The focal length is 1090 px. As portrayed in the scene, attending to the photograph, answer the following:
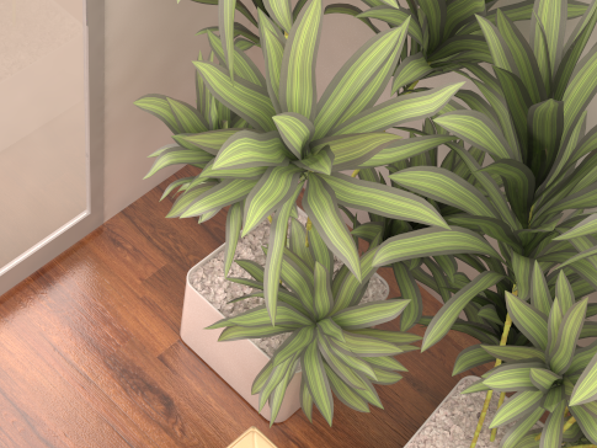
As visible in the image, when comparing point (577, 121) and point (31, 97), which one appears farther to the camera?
point (31, 97)

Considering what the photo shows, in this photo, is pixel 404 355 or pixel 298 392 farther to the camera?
pixel 404 355

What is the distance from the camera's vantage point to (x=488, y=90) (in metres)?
2.19

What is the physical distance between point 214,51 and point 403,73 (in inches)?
17.3

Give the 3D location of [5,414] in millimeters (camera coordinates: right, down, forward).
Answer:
(-820, 531, 2962)

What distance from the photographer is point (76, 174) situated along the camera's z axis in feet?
10.1

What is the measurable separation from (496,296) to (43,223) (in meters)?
1.31

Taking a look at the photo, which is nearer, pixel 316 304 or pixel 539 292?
pixel 539 292

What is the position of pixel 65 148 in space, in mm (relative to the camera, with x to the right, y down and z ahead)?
(-632, -206, 2936)

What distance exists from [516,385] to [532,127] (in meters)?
0.49

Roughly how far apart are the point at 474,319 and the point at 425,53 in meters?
0.72

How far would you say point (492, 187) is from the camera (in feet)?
7.35

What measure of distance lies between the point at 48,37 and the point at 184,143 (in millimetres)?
546

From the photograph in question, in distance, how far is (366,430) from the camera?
3.11m

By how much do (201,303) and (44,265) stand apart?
1.99ft

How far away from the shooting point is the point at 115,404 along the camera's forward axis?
119 inches

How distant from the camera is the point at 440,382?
3244 mm

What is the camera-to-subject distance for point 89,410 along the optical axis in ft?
9.88

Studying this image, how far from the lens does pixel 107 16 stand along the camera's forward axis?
2714 millimetres

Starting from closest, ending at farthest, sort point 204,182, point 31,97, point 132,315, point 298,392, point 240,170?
point 240,170, point 204,182, point 31,97, point 298,392, point 132,315

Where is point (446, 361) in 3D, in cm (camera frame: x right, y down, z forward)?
(44, 41, 329)

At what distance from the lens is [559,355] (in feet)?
5.98

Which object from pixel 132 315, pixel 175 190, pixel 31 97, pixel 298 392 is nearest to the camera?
pixel 31 97
